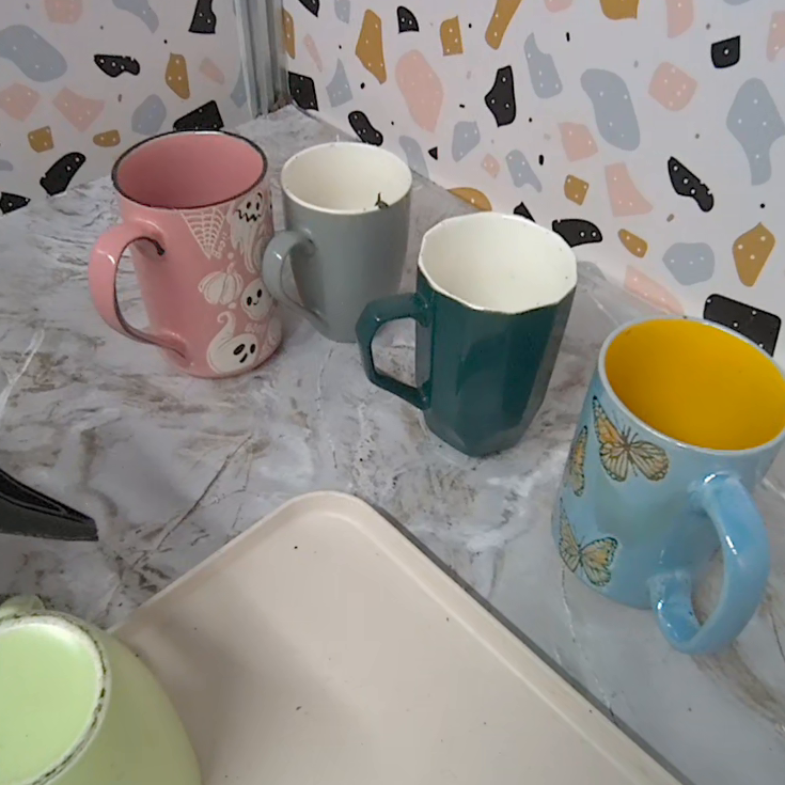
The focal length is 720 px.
In Hebrew reading order, which of the pink mug at pixel (191,177) or the handle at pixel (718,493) would be read first?
=> the handle
Which side of the image centre is crowded by the handle, right or left?
=> right
Listing them right to left as the camera sees them, which should I name first, the pink mug at pixel (191,177) or the teal cup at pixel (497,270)?
=> the teal cup
Laying a cloth over one half of the frame, right or left, which half leaves the pale green mug at pixel (56,773) covered?
=> left
Considering only the handle and the pink mug at pixel (191,177), is the handle in the foreground or the background?
=> the foreground
Pushing the teal cup in a straight line until it touches the pale green mug at pixel (56,773): which way does the teal cup travel in the camera's view, right or left?
=> left
